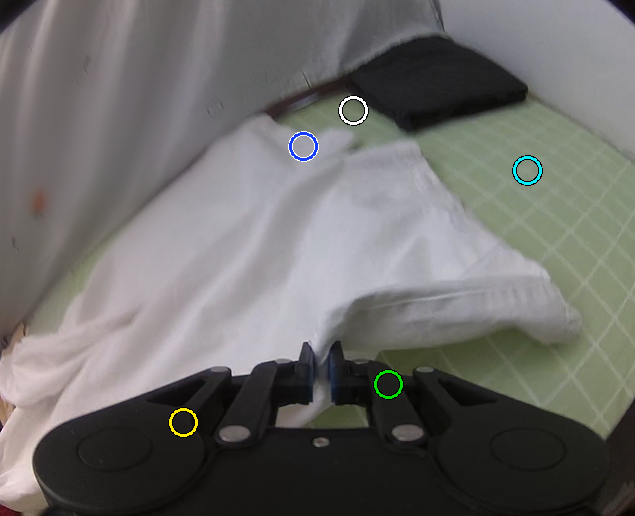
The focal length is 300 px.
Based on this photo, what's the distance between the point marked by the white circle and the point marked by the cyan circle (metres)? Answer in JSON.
{"estimate_m": 0.313}
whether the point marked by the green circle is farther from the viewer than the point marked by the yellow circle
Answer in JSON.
{"estimate": true}
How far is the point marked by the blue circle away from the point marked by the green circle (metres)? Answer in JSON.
{"estimate_m": 0.424}
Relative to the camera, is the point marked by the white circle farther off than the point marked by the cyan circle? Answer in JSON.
{"estimate": true}
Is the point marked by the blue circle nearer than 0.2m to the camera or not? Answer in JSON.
{"estimate": false}
